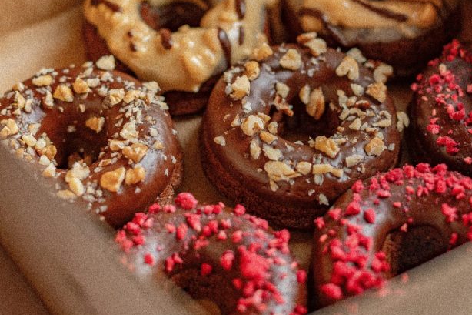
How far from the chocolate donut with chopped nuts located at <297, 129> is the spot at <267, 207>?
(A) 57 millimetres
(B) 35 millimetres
A

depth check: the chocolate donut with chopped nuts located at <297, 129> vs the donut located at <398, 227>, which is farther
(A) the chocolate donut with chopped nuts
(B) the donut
A

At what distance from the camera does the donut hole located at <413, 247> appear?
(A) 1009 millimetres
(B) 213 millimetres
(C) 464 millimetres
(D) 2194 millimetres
C

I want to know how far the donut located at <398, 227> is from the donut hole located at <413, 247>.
9 millimetres

